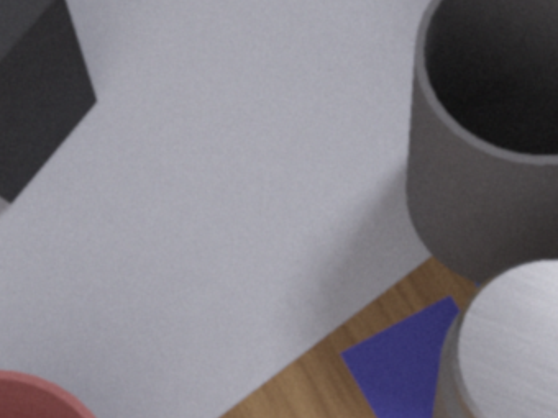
If you stretched a string from the surface at column 322, row 251 straight to the mug at column 540, row 92, how long would it be?
Options: 15.6cm | 10.6cm | 33.7cm | 22.9cm
10.6cm
Is the mug at column 540, row 92 out past 46cm from the camera?
Options: No | Yes
Yes
The surface at column 525, row 356 and the surface at column 74, row 230: which of them is farther from the lens?
Options: the surface at column 74, row 230 | the surface at column 525, row 356
the surface at column 74, row 230
Say the depth of the surface at column 414, row 145.
Options: 20.1cm | 56.1cm | 33.6cm
56.1cm
I'd like to know which is nearer the camera: the surface at column 311, row 31 or the surface at column 447, row 17.
Options: the surface at column 447, row 17 | the surface at column 311, row 31
the surface at column 447, row 17
